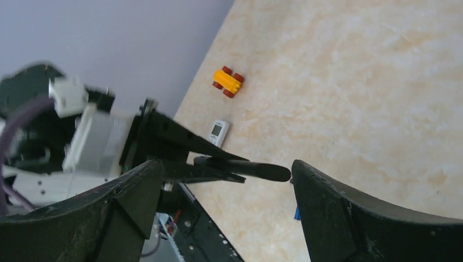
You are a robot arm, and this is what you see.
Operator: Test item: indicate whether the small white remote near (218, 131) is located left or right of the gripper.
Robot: Left
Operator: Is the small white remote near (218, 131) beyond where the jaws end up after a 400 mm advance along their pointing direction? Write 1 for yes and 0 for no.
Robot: 0
